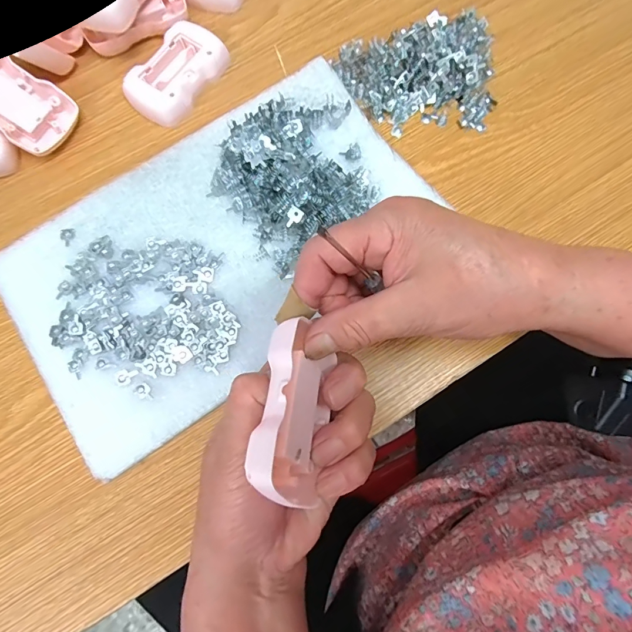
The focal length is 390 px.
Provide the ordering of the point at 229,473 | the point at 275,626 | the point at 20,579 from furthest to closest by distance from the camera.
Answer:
the point at 20,579 > the point at 275,626 > the point at 229,473

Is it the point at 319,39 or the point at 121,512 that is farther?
the point at 319,39

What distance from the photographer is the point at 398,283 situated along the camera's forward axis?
190mm

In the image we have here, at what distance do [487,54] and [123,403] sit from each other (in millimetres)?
396

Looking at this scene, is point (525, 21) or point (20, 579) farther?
point (525, 21)

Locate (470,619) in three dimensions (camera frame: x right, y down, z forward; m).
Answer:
(0.087, 0.171, 0.222)

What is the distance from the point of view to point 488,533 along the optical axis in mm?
260

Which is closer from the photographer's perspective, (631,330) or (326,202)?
(631,330)

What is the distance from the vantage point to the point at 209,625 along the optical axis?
199mm

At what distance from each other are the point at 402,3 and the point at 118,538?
0.48 metres

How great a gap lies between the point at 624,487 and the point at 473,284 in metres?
0.18

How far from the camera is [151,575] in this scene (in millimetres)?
253

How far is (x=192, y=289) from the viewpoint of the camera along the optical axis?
0.28m

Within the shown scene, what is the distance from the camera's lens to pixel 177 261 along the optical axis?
28.5cm

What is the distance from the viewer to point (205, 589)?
19.9 cm

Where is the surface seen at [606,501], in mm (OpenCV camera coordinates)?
(177, 113, 240)

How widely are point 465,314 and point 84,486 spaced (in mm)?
264

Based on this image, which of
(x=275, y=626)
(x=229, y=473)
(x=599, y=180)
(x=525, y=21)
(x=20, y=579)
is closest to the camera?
(x=229, y=473)

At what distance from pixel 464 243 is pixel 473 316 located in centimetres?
3.3

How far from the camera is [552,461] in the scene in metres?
0.31

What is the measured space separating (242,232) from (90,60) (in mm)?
213

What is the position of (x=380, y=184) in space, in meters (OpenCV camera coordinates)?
(0.049, -0.100, 0.299)

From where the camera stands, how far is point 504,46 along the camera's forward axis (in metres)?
0.34
